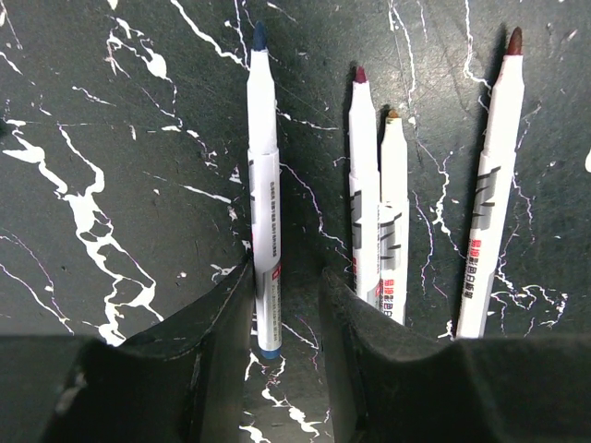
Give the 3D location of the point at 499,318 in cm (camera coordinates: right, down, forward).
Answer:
(9.6, 4.3, 16.3)

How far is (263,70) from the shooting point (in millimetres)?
106

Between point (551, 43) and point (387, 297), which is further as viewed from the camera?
point (387, 297)

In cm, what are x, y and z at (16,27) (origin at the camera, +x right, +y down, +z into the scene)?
(-7.7, -5.6, 10.1)

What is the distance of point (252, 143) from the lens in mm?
117

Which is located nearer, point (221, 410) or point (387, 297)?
point (221, 410)

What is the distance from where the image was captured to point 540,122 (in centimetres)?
11.4

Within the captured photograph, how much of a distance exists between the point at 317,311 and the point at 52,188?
11.6cm

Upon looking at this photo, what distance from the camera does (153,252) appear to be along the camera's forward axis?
0.14 meters

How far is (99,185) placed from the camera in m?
0.13

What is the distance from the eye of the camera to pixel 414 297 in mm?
156

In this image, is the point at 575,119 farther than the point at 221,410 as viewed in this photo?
Yes

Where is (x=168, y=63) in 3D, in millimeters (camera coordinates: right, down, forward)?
(-35, -47, 106)

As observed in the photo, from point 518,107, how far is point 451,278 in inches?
2.87

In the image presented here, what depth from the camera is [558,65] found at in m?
0.10

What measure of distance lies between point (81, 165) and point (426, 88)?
4.57 inches

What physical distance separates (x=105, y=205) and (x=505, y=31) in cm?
14.1

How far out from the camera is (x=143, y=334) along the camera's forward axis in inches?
3.09

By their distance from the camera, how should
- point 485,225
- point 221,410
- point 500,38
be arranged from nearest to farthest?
point 221,410
point 500,38
point 485,225

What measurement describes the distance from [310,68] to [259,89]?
0.02 m

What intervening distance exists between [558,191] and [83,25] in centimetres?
16.2

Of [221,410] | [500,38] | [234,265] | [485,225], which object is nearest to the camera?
[221,410]

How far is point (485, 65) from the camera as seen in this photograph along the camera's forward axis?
0.10 meters
